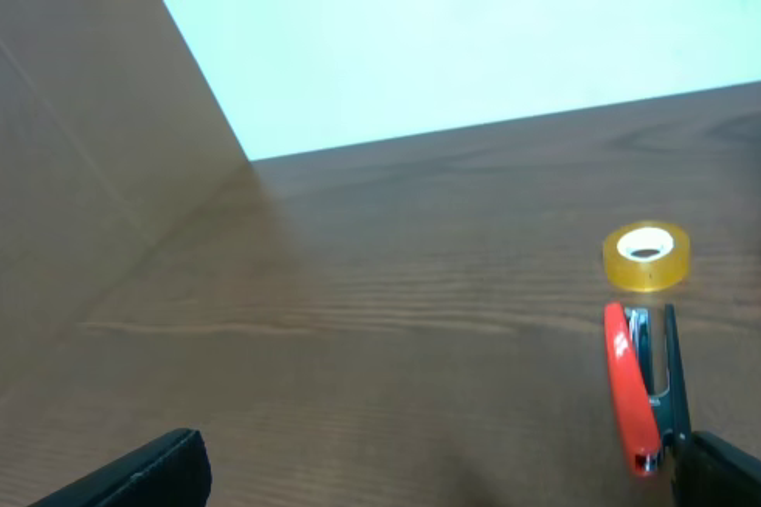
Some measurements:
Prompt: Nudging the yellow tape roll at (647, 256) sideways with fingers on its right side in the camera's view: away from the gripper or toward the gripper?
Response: toward the gripper

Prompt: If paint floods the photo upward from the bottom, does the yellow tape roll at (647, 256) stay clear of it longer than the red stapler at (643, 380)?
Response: yes

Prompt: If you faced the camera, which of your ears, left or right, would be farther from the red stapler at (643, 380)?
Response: right

